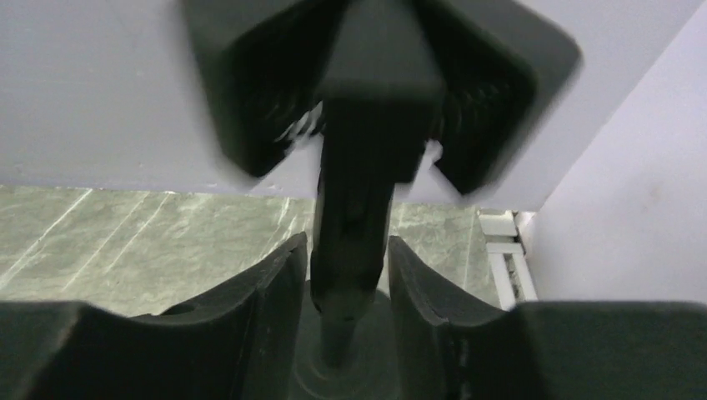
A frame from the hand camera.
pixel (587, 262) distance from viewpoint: 259 millimetres.
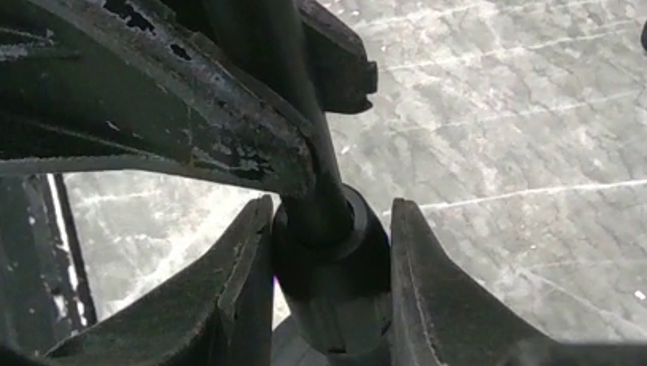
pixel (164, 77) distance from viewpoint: 88 millimetres.
